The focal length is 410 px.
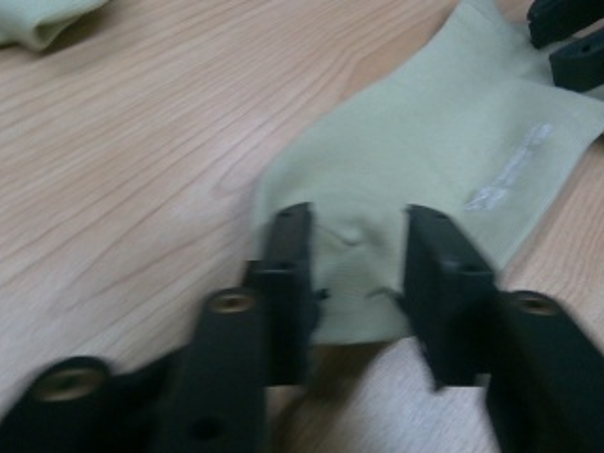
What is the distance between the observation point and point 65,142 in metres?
0.116

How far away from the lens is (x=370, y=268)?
0.322ft

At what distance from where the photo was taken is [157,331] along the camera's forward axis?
9.7 cm

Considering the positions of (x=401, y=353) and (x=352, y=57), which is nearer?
(x=401, y=353)

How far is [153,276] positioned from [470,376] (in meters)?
0.075

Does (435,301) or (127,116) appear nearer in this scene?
(435,301)

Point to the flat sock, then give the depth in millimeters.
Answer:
(448, 142), 134 millimeters

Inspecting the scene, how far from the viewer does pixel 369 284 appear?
0.316 feet

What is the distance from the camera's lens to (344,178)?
11.1 cm

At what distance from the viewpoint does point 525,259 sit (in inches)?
4.75

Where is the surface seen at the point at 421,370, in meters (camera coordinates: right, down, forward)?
(0.031, 0.037, 0.103)

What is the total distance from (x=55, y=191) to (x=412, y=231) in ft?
0.299

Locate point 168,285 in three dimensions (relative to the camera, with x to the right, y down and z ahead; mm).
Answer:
(-33, 15, 102)

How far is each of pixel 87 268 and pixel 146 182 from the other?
0.092 feet

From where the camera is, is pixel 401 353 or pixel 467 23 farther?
pixel 467 23

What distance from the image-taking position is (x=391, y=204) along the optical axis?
4.31 inches

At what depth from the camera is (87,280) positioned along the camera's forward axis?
100mm

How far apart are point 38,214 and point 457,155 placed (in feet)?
0.401
